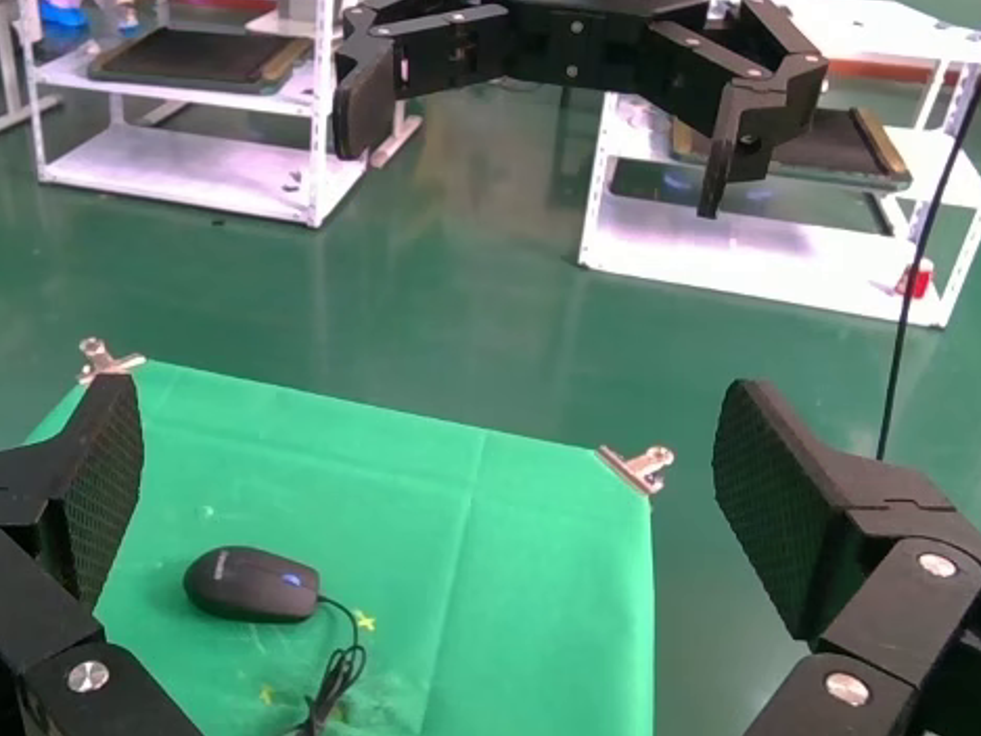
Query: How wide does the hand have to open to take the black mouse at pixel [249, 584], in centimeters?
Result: Around 4.7 centimeters.
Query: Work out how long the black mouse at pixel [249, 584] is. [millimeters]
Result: Around 93 millimeters.
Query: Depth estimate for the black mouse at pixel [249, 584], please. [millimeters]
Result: Around 629 millimeters.
